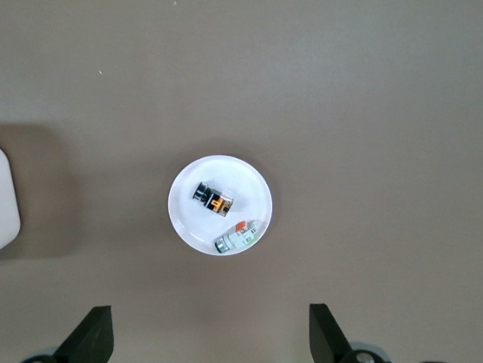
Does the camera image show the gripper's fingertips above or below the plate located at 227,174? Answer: Below.
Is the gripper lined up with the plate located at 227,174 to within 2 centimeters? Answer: Nope.
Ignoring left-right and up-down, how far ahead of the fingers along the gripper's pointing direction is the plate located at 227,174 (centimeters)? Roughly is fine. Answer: Approx. 44 centimeters.
